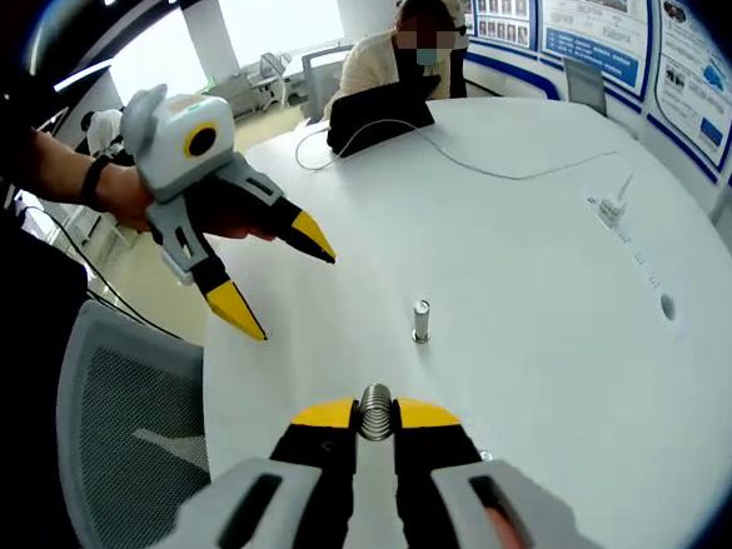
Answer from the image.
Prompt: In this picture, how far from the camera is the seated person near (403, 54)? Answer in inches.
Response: The seated person near (403, 54) lies at roughly 25.6 inches from the camera.

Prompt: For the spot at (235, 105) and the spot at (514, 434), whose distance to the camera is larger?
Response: Depth comparison of the spot at (235, 105) and the spot at (514, 434): the farther is the spot at (235, 105).

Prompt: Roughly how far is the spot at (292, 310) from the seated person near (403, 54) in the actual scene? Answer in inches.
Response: The direct distance between the spot at (292, 310) and the seated person near (403, 54) works out to 35.0 inches.

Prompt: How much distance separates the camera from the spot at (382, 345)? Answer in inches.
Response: The camera is separated from the spot at (382, 345) by 9.3 inches.

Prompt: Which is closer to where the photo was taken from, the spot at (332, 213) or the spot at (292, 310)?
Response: Of the two, the spot at (332, 213) and the spot at (292, 310), the one nearest the camera is the spot at (292, 310).

